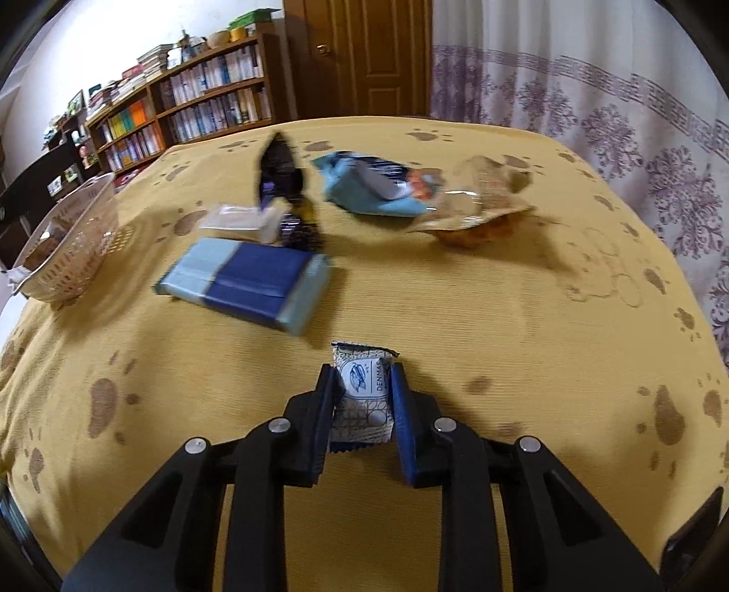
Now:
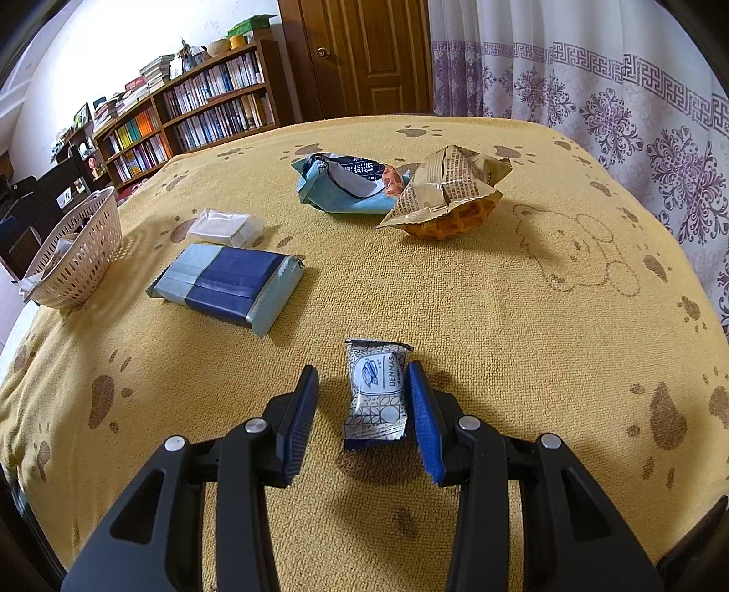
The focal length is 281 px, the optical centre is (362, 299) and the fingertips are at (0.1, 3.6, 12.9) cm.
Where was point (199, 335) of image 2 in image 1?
[217, 337]
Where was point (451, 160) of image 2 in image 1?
[483, 171]
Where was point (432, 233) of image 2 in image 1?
[460, 240]
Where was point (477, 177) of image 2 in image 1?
[508, 190]
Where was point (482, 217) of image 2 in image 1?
[512, 229]
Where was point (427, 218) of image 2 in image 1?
[459, 226]
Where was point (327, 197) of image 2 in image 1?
[353, 197]
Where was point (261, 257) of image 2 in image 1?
[288, 255]
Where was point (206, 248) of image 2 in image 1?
[222, 243]
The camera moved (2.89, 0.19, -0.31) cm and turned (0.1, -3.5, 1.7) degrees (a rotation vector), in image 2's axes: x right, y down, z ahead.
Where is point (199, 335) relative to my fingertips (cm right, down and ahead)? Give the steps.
Same point in image 1: (217, 337)
Lens distortion: too large to triangulate
Estimated depth ≈ 15.7 cm
Right of the camera ≈ -10.4 cm
Down from the camera ≈ 2.3 cm
From the fingertips = (right, down, depth) - fingertips = (-10.4, 2.3, 15.7) - (0.1, 3.6, 12.9) = (-10.5, -1.3, 2.8) cm
If I closed now, would that point be between the fingertips? no
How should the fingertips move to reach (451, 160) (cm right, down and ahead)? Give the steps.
Same point in image 1: (483, 171)
Lens distortion: too large to triangulate
Estimated depth ≈ 14.9 cm
Right of the camera ≈ 5.4 cm
Down from the camera ≈ -8.5 cm
From the fingertips = (right, down, depth) - fingertips = (5.4, -8.5, 14.9) - (0.1, 3.6, 12.9) = (5.3, -12.1, 2.0) cm
If I closed now, would that point be between the fingertips? no
